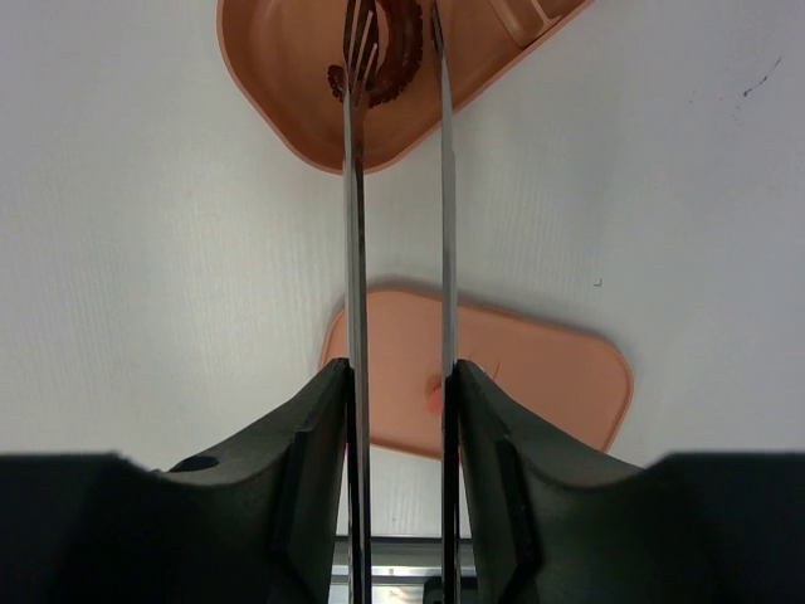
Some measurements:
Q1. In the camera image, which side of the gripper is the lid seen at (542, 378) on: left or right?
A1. Right.

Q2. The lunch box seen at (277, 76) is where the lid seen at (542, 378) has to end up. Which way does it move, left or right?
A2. Left.

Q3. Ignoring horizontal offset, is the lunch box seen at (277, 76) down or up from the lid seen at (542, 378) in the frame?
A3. Up.

